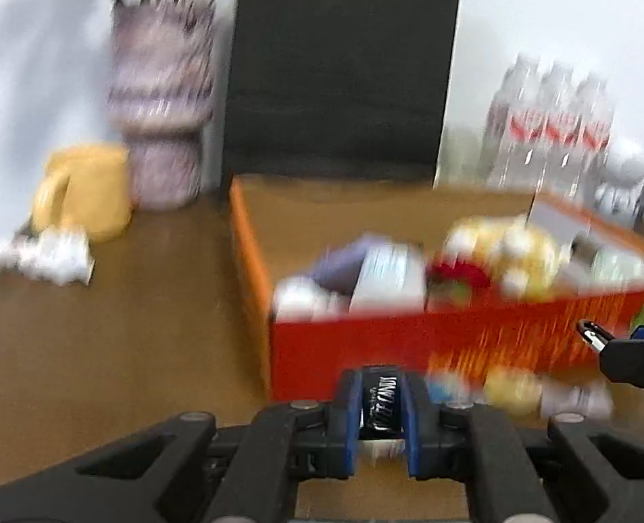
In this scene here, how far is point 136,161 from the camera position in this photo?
22.03 inches

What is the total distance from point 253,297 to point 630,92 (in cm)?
73.2

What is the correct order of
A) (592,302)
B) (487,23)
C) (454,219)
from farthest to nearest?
1. (487,23)
2. (454,219)
3. (592,302)

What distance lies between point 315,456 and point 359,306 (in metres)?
0.183

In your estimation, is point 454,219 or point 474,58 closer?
point 454,219

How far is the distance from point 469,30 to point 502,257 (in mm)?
416

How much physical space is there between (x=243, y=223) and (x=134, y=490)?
0.925ft

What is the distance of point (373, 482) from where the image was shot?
23.4cm

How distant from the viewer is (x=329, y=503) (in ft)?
0.720

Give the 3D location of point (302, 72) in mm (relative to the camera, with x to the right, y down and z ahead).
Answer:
(-25, -210, 537)

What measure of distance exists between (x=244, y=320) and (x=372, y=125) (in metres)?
0.302

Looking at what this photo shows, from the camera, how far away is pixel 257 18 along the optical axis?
0.508 m

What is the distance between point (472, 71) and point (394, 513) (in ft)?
2.025

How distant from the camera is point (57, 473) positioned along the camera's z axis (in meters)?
0.068

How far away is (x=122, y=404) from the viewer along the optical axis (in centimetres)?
27.1

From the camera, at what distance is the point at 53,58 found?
59.0 centimetres

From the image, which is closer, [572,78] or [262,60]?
[262,60]

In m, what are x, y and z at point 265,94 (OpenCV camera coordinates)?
(-0.065, -0.184, 0.540)

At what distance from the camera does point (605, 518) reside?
5.4 centimetres

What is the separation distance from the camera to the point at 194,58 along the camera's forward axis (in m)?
0.524

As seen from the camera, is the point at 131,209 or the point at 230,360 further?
the point at 131,209

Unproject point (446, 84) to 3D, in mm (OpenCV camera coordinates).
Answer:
(140, -206, 546)

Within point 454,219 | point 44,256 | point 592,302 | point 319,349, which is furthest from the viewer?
point 454,219
